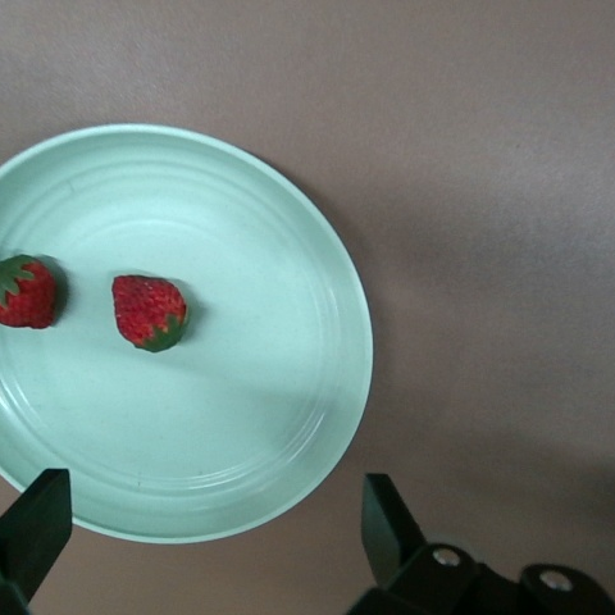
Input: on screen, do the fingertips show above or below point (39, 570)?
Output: The fingertips appear above point (39, 570) in the image.
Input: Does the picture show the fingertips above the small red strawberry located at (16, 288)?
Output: No.
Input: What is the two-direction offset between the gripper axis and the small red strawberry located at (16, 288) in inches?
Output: Roughly 3.5 in left and 2.7 in up.
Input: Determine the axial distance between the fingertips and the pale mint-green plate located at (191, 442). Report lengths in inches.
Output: Approx. 3.6 in.
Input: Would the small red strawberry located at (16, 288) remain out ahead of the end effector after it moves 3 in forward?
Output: No
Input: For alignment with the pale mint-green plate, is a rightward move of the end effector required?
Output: No
